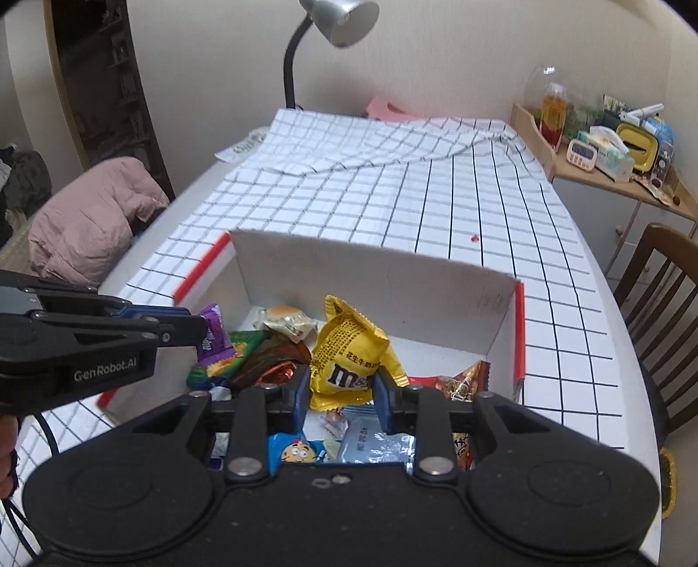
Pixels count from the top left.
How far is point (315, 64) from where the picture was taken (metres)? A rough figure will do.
About 0.79 metres.
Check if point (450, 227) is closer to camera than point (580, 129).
Yes
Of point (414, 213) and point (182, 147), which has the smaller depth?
I'd say point (414, 213).
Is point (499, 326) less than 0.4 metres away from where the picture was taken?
Yes
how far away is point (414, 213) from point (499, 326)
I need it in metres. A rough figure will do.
The distance is about 0.28 metres.
